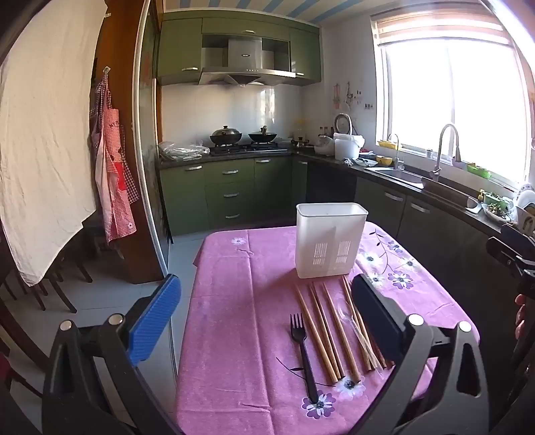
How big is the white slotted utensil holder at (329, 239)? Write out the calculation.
True size ≈ 16.7 cm
Edges: (331, 202), (331, 276)
Apparent size = 276 - 202 = 74 px
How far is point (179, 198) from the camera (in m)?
1.765
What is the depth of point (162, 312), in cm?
8.7
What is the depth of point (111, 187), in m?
0.926
